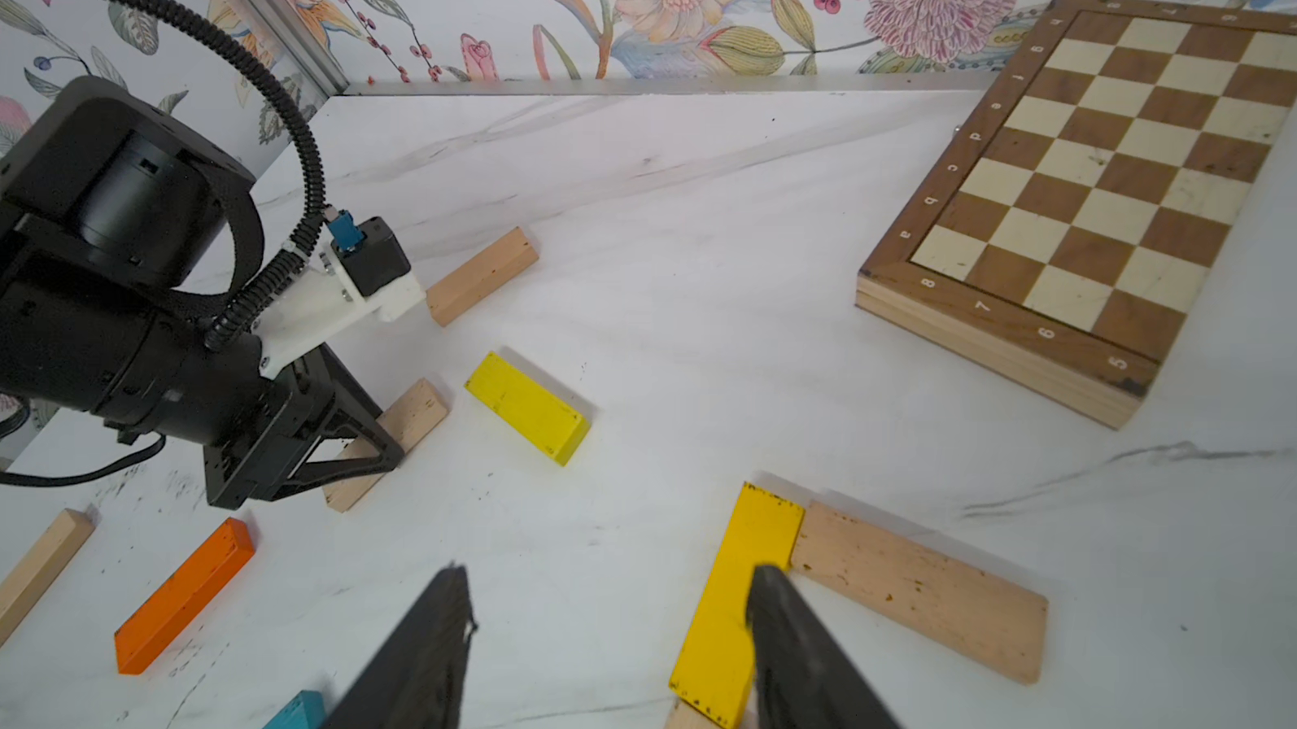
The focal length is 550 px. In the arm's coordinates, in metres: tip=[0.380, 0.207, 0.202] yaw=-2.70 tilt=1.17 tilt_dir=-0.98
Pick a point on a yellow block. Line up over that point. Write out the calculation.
Yellow block: at (711, 678)
Spot straight below the gripper: (745, 700)
Offset right in the image: about -0.013 m
Offset up in the image: about 0.007 m
Image right, in the arm's axes = (cos(yaw), sin(yaw)) = (cos(-2.70), sin(-2.70)) = (-0.904, -0.427)
Image up, in the arm's axes = (-sin(yaw), cos(yaw)) = (0.427, -0.904)
Move = offset right * image right + offset up * image up = -0.013 * (-0.904, -0.427) + 0.007 * (0.427, -0.904) = (0.015, -0.001) m
Target = tip + move = (0.380, 0.207) + (0.015, -0.001) = (0.395, 0.206) m
Length of the move = sqrt(0.015^2 + (-0.001)^2) = 0.015 m
Lined up before moving (within 0.02 m)? 0.015 < 0.02, so yes
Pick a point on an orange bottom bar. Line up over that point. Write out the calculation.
Orange bottom bar: at (179, 600)
Spot straight below the gripper: (745, 700)
Offset right in the image: about -0.343 m
Offset up in the image: about 0.053 m
Image right, in the arm's axes = (cos(yaw), sin(yaw)) = (cos(-2.70), sin(-2.70)) = (-0.904, -0.427)
Image up, in the arm's axes = (-sin(yaw), cos(yaw)) = (0.427, -0.904)
Move = offset right * image right + offset up * image up = -0.343 * (-0.904, -0.427) + 0.053 * (0.427, -0.904) = (0.333, 0.099) m
Target = tip + move = (0.380, 0.207) + (0.333, 0.099) = (0.713, 0.306) m
Length of the move = sqrt(0.333^2 + 0.099^2) = 0.347 m
Lined up before moving (within 0.02 m)? 0.347 >= 0.02, so no
